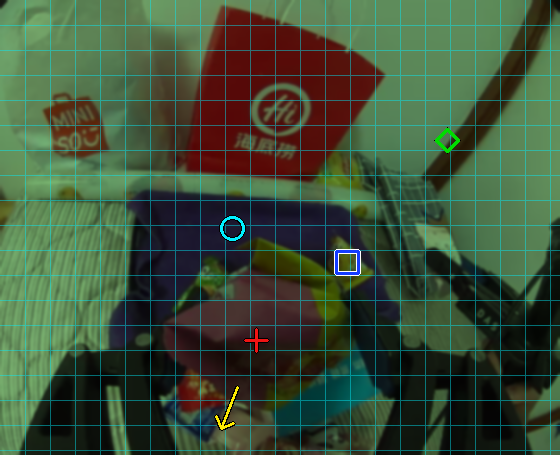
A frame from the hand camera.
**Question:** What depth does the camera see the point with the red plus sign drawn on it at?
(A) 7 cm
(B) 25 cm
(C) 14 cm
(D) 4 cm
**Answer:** A

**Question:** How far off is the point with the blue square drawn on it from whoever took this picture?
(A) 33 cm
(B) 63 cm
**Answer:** A

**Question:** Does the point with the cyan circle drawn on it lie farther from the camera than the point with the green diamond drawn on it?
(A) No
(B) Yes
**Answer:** A

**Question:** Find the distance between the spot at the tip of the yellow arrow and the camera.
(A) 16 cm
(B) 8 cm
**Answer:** A

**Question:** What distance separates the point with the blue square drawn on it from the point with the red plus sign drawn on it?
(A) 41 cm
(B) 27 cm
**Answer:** B

